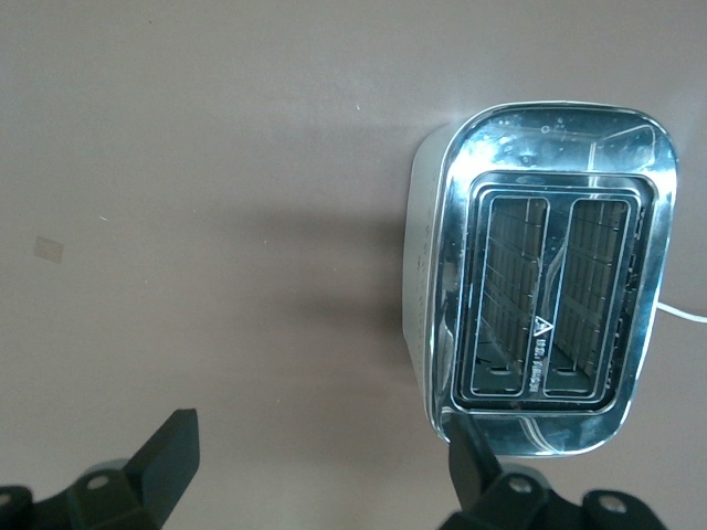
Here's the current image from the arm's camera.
farther target (the point at <181, 159>, the toaster at <546, 299>): The point at <181, 159>.
estimated 3D distance, the point at <278, 239> to the toaster at <546, 299>: 0.277 m.
range to the point at <268, 339>: 0.487 m.
lens-to-point at <278, 239> distance: 0.459 m.
the point at <189, 478> z distance from camera: 0.141 m.
real distance the point at <526, 512> to the point at <83, 208>: 0.497 m.
3D dist the point at <189, 478> to the point at <181, 159>: 0.370 m.
3D distance between the point at <268, 339> and the point at <157, 490>: 0.370 m.
